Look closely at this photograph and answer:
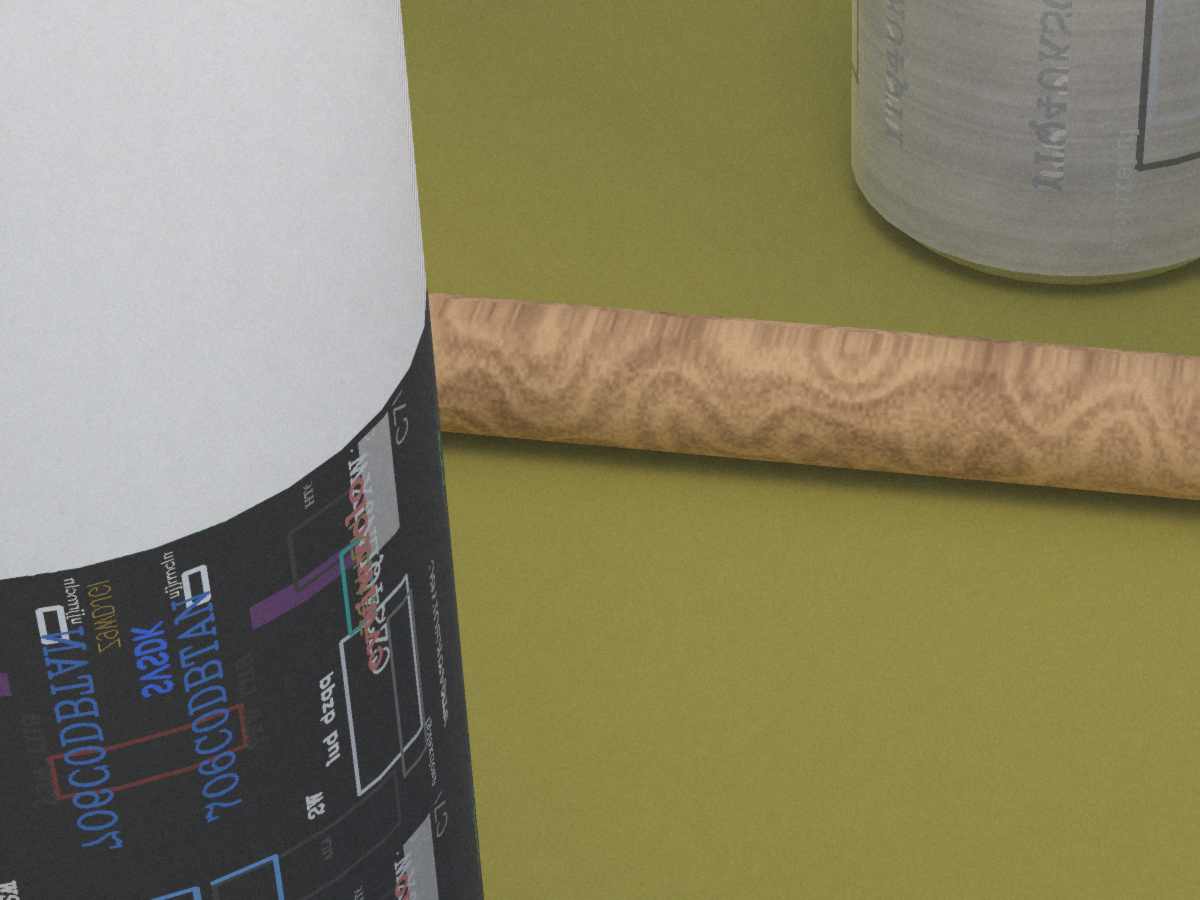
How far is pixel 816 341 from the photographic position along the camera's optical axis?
559mm

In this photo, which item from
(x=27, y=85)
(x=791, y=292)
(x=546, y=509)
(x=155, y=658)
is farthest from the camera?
(x=791, y=292)

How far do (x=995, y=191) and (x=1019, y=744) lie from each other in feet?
0.428

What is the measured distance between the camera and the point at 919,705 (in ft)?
1.706

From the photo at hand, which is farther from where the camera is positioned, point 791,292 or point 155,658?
point 791,292

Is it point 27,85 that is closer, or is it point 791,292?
point 27,85

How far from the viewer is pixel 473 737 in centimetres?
51.9

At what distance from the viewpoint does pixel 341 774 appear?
344 millimetres

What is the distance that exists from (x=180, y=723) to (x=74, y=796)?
1.3 cm

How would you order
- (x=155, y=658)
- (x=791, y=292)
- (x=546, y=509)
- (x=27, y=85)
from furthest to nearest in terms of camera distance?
1. (x=791, y=292)
2. (x=546, y=509)
3. (x=155, y=658)
4. (x=27, y=85)

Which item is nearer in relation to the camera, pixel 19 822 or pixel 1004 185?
pixel 19 822

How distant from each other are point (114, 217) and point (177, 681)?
5.5 centimetres

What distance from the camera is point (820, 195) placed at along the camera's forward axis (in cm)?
64.4

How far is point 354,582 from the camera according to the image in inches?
13.11

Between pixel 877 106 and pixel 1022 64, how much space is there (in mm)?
40

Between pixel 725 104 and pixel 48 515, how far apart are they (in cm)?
38.6

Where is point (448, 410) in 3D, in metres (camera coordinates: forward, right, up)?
(0.571, -0.027, 0.007)

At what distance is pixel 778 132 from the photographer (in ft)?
2.179

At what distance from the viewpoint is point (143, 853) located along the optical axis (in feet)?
1.093

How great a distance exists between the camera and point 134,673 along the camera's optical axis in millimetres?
319

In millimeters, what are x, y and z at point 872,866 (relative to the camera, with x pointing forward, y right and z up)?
(491, 42, -64)

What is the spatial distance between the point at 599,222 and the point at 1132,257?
107 millimetres

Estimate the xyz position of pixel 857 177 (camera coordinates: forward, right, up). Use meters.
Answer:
(0.635, 0.051, 0.054)
